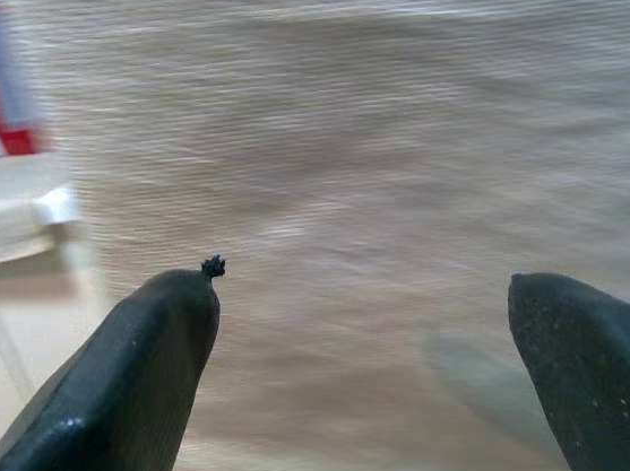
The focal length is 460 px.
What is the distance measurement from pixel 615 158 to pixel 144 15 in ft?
0.46

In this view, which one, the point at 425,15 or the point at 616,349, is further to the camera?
the point at 425,15

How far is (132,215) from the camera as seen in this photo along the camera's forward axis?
5.42 inches

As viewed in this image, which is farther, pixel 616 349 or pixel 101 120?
pixel 101 120

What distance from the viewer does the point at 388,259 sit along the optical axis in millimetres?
147

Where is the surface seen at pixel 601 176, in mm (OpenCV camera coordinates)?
(89, -18, 139)

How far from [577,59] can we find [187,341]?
12.3 centimetres

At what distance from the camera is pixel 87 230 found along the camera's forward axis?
0.14 metres

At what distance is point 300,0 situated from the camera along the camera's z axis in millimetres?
113

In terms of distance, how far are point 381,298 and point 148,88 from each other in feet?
0.31

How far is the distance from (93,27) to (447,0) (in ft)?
0.29

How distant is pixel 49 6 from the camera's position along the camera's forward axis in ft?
0.38

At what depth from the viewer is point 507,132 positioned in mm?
131

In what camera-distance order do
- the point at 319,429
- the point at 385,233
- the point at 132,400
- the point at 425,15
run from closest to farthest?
the point at 132,400 < the point at 425,15 < the point at 385,233 < the point at 319,429

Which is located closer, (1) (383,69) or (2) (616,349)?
(2) (616,349)

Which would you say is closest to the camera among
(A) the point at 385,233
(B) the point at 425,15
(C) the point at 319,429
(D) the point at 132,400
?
(D) the point at 132,400

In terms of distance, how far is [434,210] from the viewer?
141mm

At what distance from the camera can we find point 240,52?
0.386 feet

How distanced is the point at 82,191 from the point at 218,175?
0.04 meters

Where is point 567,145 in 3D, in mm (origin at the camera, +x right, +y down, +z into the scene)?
(75, -27, 134)

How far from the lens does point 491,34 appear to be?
118 mm

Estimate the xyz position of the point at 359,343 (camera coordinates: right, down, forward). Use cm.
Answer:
(1.6, 3.8, 16.1)
